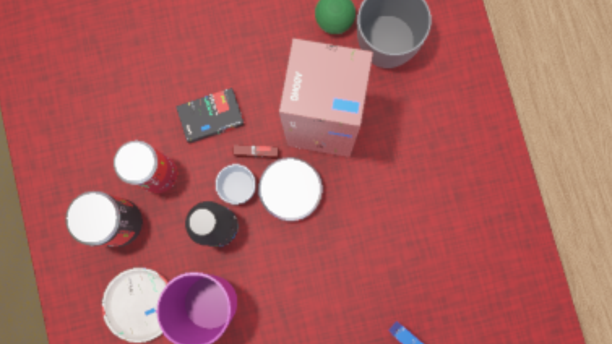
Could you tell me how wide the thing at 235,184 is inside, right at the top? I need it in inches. About 1.9 inches.
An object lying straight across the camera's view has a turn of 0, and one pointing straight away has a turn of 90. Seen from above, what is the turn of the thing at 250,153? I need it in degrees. About 3°.
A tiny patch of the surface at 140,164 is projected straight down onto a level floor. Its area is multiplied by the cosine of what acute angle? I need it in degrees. About 0°.
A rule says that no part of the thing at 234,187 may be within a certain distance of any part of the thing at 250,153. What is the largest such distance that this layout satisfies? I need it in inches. About 0.6 inches.
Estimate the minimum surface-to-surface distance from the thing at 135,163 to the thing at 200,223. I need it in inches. About 2.2 inches.
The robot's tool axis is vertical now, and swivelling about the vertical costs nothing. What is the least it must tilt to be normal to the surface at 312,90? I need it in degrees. About 0°.
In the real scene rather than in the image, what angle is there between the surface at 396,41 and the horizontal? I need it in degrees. About 0°.
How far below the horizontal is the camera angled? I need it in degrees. About 83°.
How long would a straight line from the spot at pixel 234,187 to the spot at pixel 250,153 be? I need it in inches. About 2.1 inches.
